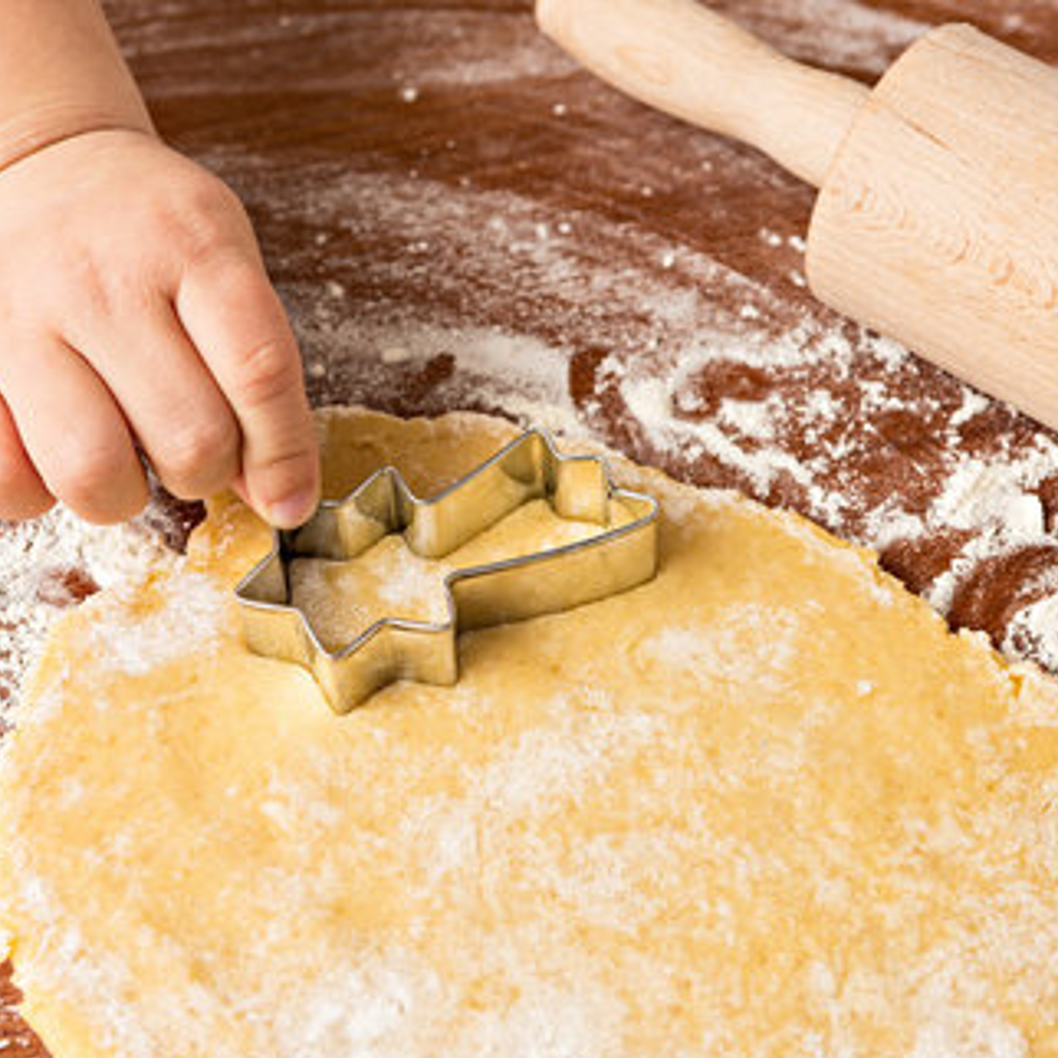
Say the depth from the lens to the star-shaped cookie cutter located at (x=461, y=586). Depth: 37.3 cm.
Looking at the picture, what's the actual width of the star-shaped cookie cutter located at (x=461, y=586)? I'd estimate 3.6 cm.
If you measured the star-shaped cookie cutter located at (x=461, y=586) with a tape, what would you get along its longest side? It comes to about 7.0 cm.
